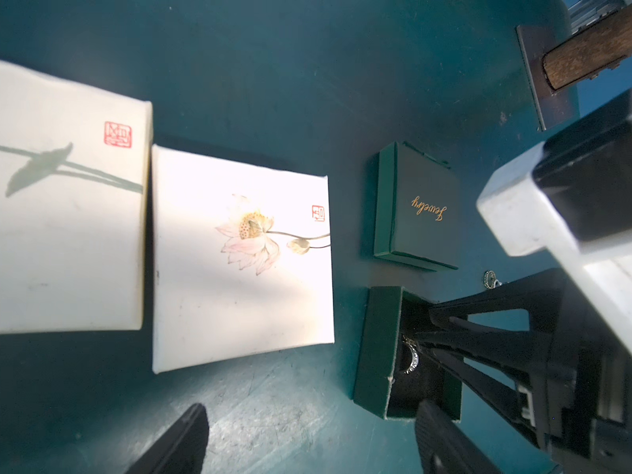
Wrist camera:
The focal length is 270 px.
Compute the depth of the spot at (410, 132) in camera coordinates. Give it in inches.
9.8 inches
Which is further off, the spot at (150, 435) or the spot at (205, 95)?
the spot at (205, 95)
Estimate depth: the spot at (257, 24). Give it in inches.
7.2 inches
Which is nearest the camera out of the spot at (627, 24) and the spot at (549, 417)?
the spot at (549, 417)
